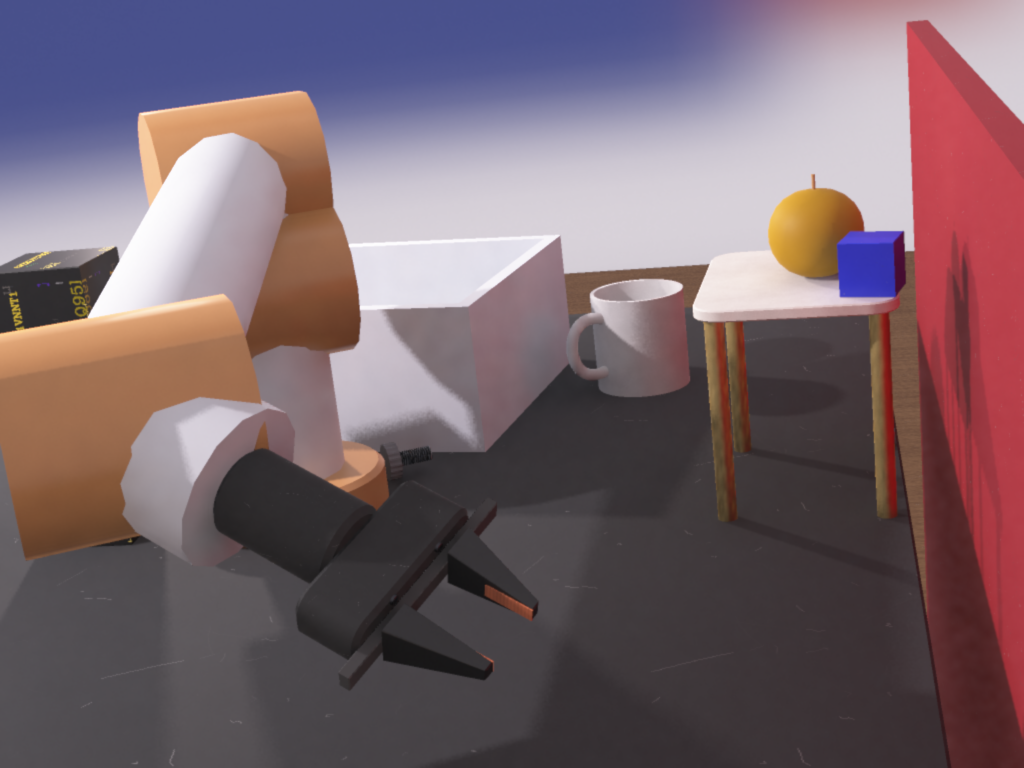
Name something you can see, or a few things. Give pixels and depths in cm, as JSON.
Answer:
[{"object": "mug", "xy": [635, 338], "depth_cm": 132.3}, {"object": "bolt", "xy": [402, 458], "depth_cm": 119.7}]

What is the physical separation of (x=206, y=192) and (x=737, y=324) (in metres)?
0.41

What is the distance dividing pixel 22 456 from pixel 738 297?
0.51m

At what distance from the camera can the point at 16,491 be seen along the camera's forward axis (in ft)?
2.24

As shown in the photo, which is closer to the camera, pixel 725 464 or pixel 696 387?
pixel 725 464

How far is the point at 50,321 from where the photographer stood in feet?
3.55

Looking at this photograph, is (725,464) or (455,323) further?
(455,323)

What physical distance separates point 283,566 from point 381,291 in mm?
823

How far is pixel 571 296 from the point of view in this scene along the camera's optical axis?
5.58 metres

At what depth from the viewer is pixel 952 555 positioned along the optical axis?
1.24m

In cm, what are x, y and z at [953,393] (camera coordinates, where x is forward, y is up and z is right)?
(114.6, -0.7, 32.5)

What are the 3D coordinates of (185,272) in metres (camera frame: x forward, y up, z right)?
(0.829, 0.059, -0.174)

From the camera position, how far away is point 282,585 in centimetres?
102.4

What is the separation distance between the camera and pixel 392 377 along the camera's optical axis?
4.087 feet

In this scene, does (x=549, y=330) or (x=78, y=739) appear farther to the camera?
(x=549, y=330)

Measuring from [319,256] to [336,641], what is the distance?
45.2 cm

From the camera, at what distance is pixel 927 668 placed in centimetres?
82.2

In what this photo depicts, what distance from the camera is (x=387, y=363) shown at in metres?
1.24
